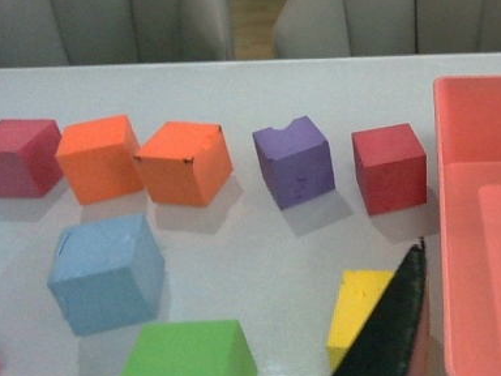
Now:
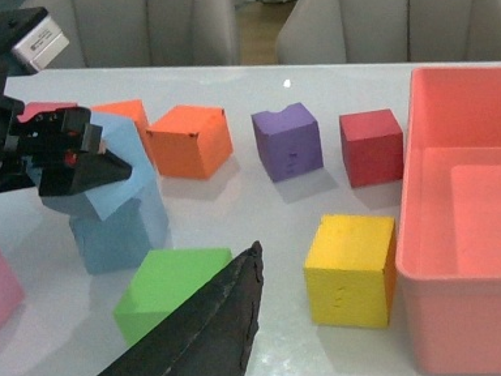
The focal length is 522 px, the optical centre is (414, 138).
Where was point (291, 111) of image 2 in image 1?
[297, 127]
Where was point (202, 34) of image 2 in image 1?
[192, 23]
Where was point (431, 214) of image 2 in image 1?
[460, 249]
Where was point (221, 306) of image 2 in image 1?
on the gripper
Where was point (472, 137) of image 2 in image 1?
[500, 151]
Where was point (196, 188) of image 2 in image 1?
[194, 218]
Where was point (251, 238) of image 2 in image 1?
[259, 283]
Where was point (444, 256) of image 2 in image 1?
[480, 304]
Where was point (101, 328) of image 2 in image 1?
out of view
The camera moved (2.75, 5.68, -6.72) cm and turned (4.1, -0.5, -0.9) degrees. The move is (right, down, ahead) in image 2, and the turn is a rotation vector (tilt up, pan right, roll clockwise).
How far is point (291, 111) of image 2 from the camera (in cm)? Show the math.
Match in image 1: (297, 127)
Lens distortion: small
Without the rotation = (297, 127) rotated by (-4.1, 0.5, 0.9) degrees = (302, 163)
Parallax in y = 163 − 111 = 52 px
Pixels from centre = 163 − 138 = 25 px
Depth = (focal length × move down − pixels from centre × move ahead) / parallax = (522 × 5.68 − 25 × (-6.72)) / 52 = (2964.96 − (-168)) / 52 = 3132.96 / 52 = 60.2 cm
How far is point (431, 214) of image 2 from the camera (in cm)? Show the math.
Match in image 1: (460, 249)
Lens distortion: small
Without the rotation = (460, 249) rotated by (-4.1, 0.5, 0.9) degrees = (463, 290)
Parallax in y = 290 − 214 = 76 px
Pixels from centre = 290 − 138 = 152 px
Depth = (focal length × move down − pixels from centre × move ahead) / parallax = (522 × 5.68 − 152 × (-6.72)) / 76 = (2964.96 − (-1021.44)) / 76 = 3986.4 / 76 = 52.5 cm
